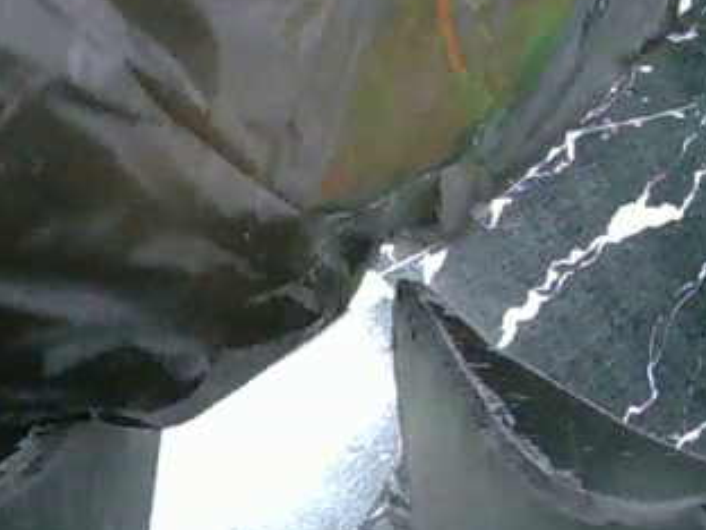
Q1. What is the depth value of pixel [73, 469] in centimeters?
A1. 8.3 centimeters

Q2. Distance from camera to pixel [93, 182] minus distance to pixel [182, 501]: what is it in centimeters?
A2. -29.9 centimeters

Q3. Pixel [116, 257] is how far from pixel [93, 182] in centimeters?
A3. 0.9 centimeters

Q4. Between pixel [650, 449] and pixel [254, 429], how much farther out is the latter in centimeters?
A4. 28.5 centimeters

